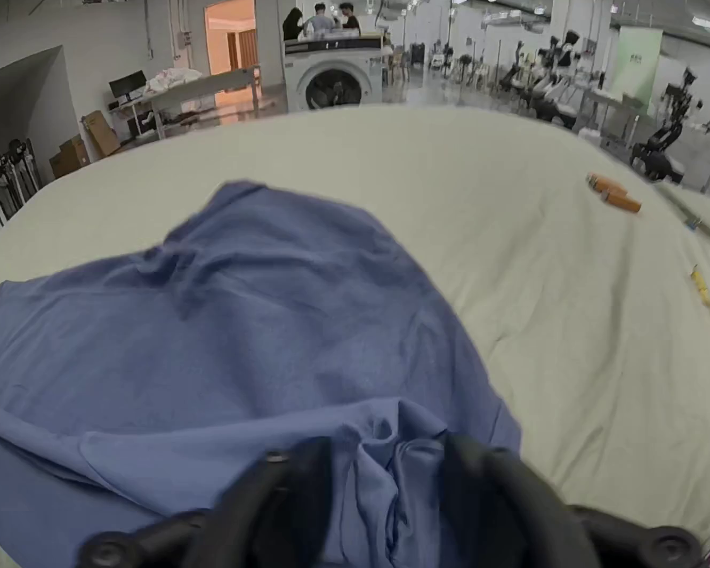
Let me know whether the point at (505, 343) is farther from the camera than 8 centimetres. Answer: yep
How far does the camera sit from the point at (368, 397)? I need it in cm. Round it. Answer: Depth: 14 centimetres.
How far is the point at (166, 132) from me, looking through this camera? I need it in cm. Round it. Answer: Around 427 centimetres.
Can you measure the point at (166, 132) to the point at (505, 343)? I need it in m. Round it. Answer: It's about 5.98 metres.
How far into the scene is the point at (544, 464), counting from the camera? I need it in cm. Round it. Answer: I'd estimate 12 centimetres.
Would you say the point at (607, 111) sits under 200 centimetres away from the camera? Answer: nope
